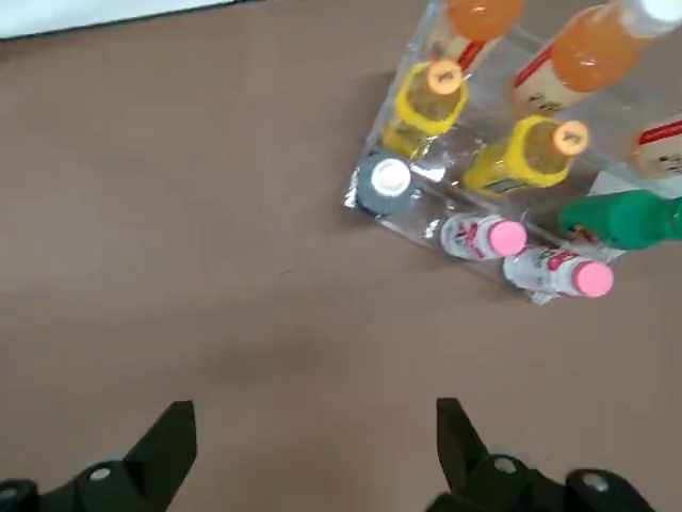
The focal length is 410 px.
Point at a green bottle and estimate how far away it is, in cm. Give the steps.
Position in the image: (633, 219)
Edges: (620, 193), (620, 249)
Span in the image = 249 − 193 = 56 px
Real span ≈ 6.0 cm
Depth = focal length × real span ÷ span in the image = 410 × 6.0 ÷ 56 = 43.9 cm
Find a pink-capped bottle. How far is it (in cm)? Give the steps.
Position in the image: (470, 235)
Edges: (483, 216), (483, 259)
Span in the image = 259 − 216 = 43 px
Real span ≈ 5.3 cm
Depth = focal length × real span ÷ span in the image = 410 × 5.3 ÷ 43 = 50.5 cm
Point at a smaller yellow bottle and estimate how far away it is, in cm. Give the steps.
Position in the image: (540, 148)
Edges: (511, 137), (548, 186)
Span in the image = √((548 − 511)² + (186 − 137)²) = 61 px
Real span ≈ 5.7 cm
Depth = focal length × real span ÷ span in the image = 410 × 5.7 ÷ 61 = 38.3 cm
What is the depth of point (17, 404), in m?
0.676
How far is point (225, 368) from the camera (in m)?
0.668
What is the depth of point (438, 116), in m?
0.376
